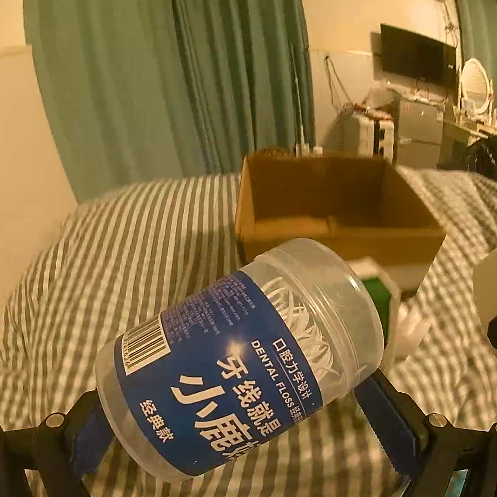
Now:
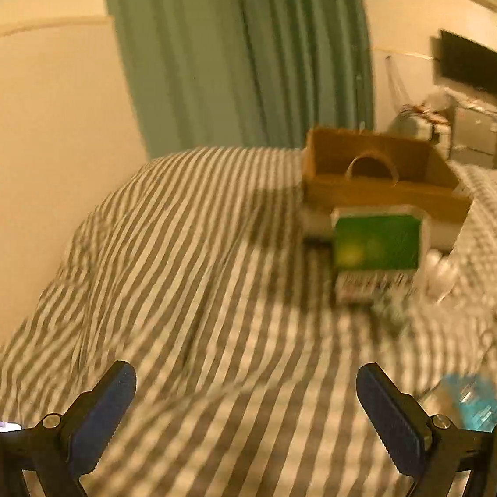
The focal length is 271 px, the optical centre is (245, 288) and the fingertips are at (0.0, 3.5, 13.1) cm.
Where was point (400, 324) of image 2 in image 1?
[366, 416]
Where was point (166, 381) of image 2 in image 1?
out of view
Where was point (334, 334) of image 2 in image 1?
[291, 429]
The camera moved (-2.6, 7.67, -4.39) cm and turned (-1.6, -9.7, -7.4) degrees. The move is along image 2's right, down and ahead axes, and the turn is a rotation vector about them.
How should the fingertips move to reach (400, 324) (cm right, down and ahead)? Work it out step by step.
Same point in image 1: (366, 416)
Lens distortion: too large to triangulate
Depth by eye ≈ 21.0 cm
Right of the camera ≈ 13.7 cm
Down from the camera ≈ 3.2 cm
From the fingertips = (right, down, depth) - fingertips = (13.7, 3.2, 21.0) - (0.0, 3.5, 13.1) = (13.7, -0.3, 7.9) cm
Is that point where the fingertips would close? no
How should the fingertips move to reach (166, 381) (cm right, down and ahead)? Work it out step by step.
Same point in image 1: out of view, so can't triangulate
Depth by eye ≈ 22.7 cm
Right of the camera ≈ -7.1 cm
Down from the camera ≈ 8.4 cm
From the fingertips = (right, down, depth) - fingertips = (-7.1, 8.4, 22.7) - (0.0, 3.5, 13.1) = (-7.1, 4.9, 9.6) cm
Is that point where the fingertips would close? no
